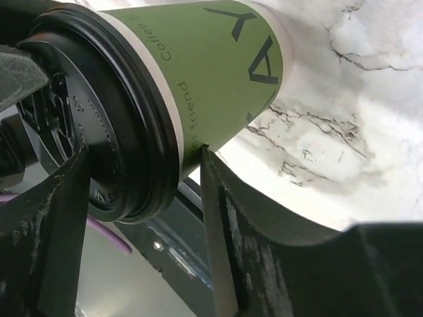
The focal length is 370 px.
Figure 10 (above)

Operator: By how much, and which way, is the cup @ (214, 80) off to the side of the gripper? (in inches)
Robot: It's 1.0 inches right.
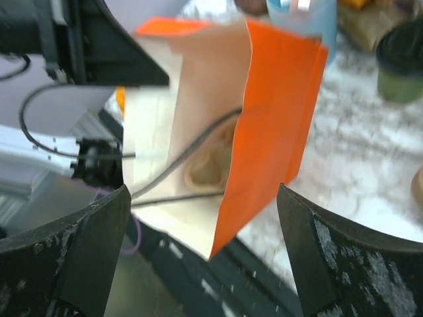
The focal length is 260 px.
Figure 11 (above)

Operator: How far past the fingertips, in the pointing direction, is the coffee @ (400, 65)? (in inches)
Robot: Roughly 8.9 inches.
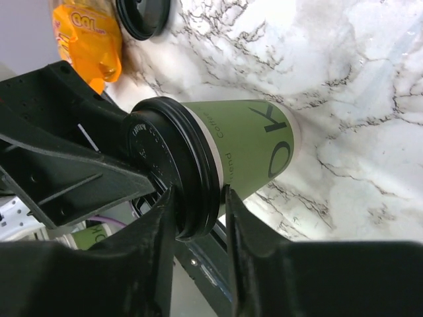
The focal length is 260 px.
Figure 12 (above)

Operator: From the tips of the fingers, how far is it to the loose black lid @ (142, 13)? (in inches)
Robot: roughly 10.5 inches
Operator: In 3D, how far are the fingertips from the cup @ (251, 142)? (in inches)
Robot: Close to 1.7 inches.
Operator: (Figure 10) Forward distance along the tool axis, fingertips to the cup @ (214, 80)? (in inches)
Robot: 0.7 inches along the approach axis.
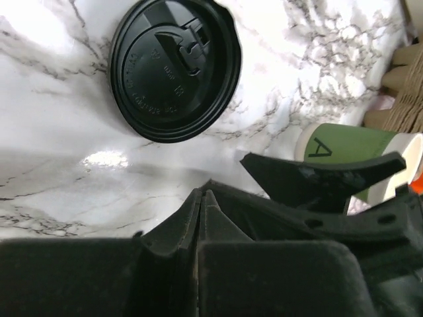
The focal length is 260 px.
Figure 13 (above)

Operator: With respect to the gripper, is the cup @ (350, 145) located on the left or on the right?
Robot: It's right for the cup @ (350, 145).
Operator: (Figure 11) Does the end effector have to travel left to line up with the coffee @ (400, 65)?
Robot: no
